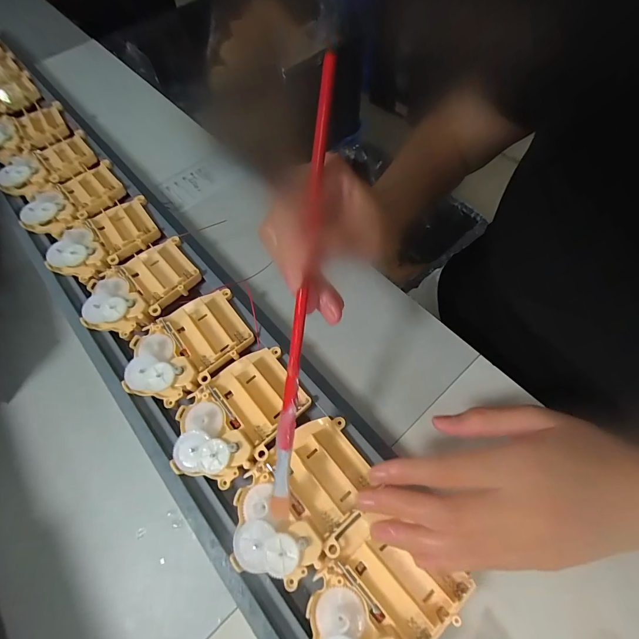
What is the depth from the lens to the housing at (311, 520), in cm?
22.4
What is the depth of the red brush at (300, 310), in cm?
18.5
